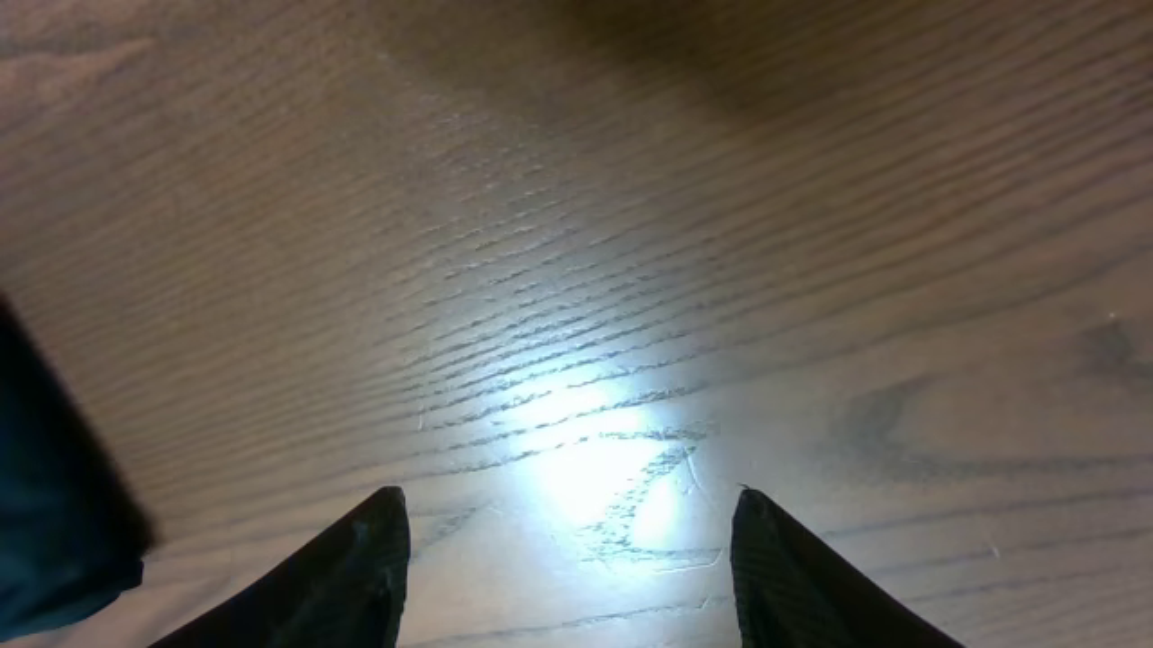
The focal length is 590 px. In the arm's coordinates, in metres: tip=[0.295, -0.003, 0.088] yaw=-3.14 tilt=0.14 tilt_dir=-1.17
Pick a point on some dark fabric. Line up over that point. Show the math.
Dark fabric: at (74, 530)
Spot straight below the gripper: (589, 337)
Error right in the picture ≈ -0.196 m
Error up in the picture ≈ -0.081 m
Picture right, in the arm's axes = (cos(yaw), sin(yaw)) = (cos(-3.14), sin(-3.14)) = (-1.000, -0.002)
Picture up, in the arm's axes = (-sin(yaw), cos(yaw)) = (0.002, -1.000)
Move = error right × picture right + error up × picture up = -0.196 × (-1.000, -0.002) + (-0.081) × (0.002, -1.000) = (0.196, 0.081) m
Target = tip + move = (0.295, -0.003) + (0.196, 0.081) = (0.491, 0.078) m
Distance to move = √(0.196² + 0.081²) = 0.212 m
Lined up to begin with (within 0.02 m)? 0.212 ≥ 0.02, so no
